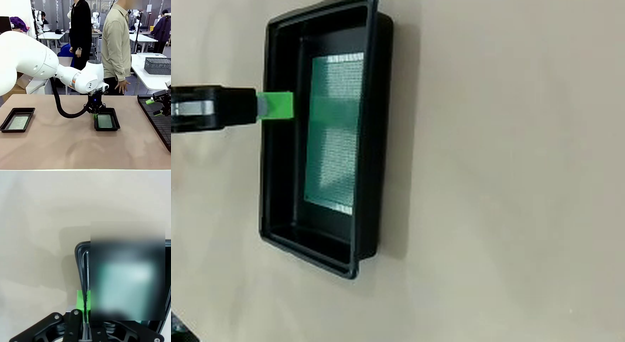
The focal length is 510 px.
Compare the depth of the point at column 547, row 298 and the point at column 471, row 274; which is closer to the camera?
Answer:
The point at column 547, row 298
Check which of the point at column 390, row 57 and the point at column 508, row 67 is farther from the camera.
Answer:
The point at column 390, row 57
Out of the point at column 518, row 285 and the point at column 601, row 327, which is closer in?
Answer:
The point at column 601, row 327
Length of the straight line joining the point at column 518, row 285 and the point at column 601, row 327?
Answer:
54 mm
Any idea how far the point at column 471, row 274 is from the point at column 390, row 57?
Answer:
154 mm
